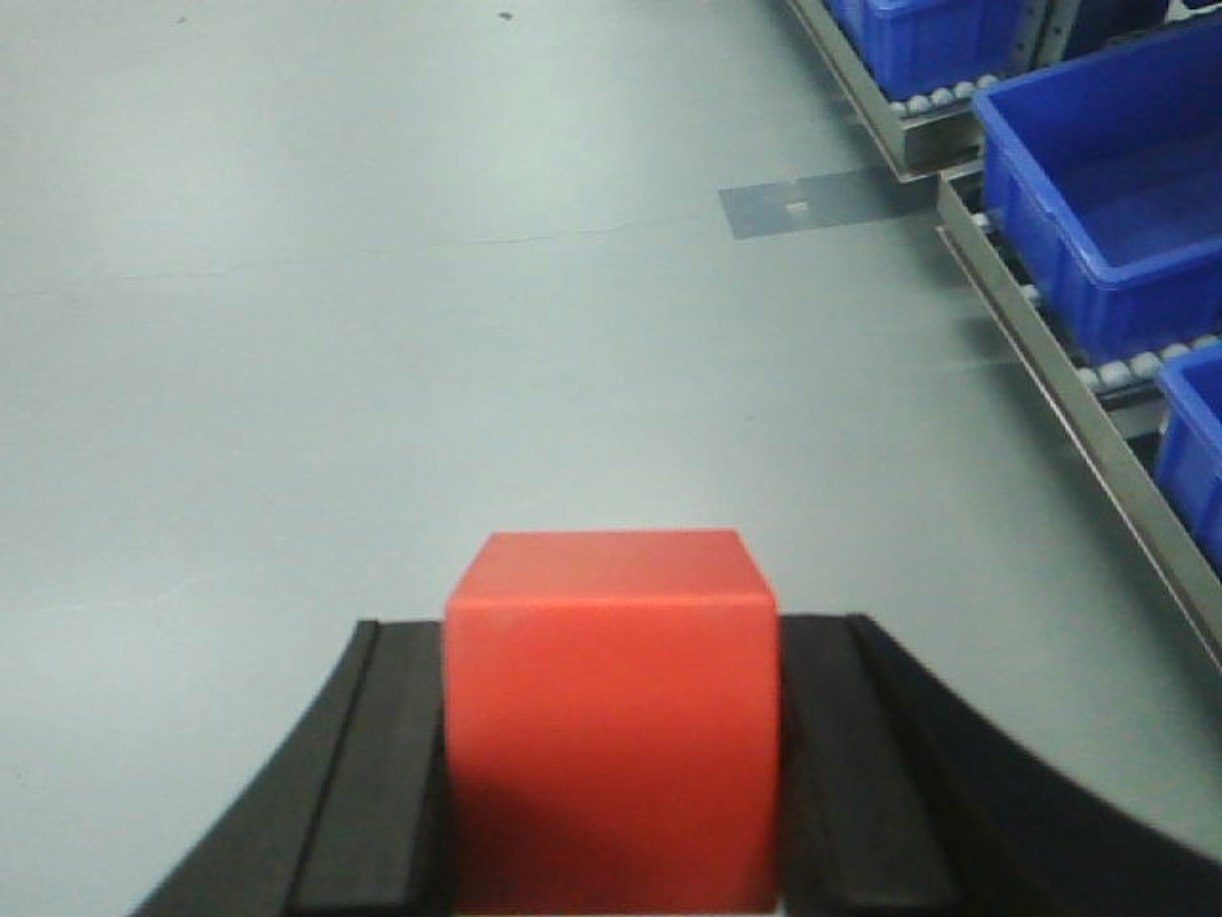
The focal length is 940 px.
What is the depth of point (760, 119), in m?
1.812
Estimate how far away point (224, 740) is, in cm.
113.8
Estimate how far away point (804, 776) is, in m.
0.087
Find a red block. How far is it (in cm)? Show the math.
Pixel: (613, 658)
Edges: (447, 722), (778, 722)
Size in pixels = 778 - 447 = 331 px
Real size ≈ 3.3 cm
Depth = focal length × real size / size in pixels = 940 × 3.3 / 331 = 9.4 cm
